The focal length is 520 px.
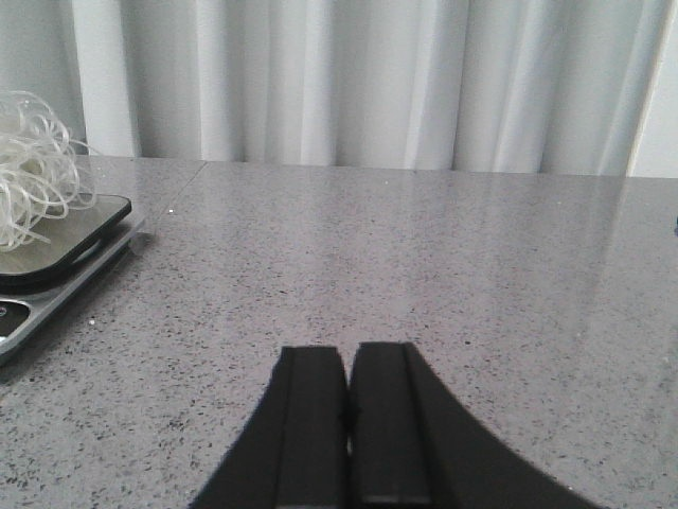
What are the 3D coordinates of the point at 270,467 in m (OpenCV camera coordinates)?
(-0.009, 0.030, 0.071)

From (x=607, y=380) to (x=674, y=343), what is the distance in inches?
2.88

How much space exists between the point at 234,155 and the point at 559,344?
1.646 ft

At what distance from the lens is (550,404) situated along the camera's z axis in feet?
0.873

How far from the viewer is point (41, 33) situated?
65.8cm

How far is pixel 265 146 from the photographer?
0.715 m

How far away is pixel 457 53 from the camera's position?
0.661 meters

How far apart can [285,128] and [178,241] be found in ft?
1.037

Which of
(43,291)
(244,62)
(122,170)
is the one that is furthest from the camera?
(244,62)

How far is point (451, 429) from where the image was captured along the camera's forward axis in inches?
3.01

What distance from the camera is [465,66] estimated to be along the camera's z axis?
682 mm

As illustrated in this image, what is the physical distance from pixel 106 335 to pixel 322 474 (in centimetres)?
26.7

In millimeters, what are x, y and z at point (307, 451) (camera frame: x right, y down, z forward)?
(-4, 30, 75)

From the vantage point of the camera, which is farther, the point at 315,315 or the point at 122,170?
the point at 122,170

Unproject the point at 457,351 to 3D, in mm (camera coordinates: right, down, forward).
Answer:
(71, 64, 305)

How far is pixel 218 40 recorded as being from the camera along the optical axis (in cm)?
63.8

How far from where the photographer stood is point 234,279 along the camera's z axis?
0.375 meters

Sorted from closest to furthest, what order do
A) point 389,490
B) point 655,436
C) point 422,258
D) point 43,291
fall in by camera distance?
point 389,490, point 655,436, point 43,291, point 422,258

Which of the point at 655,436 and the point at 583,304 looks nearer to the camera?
the point at 655,436

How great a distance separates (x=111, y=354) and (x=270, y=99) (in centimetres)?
47.7

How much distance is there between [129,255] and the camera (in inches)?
15.92

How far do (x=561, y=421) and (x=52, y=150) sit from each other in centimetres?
36.0
